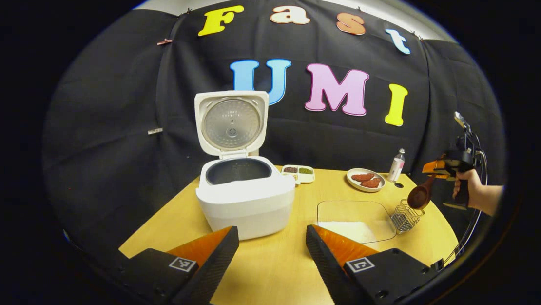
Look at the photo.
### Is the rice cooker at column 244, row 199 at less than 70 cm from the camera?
Yep.

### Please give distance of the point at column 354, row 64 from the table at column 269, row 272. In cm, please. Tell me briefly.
Just about 104.4 cm.

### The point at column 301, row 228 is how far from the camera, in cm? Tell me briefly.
40.2 cm or so.

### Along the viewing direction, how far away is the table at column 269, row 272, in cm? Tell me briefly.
Depth: 25.4 cm.

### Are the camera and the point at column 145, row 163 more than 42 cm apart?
Yep.

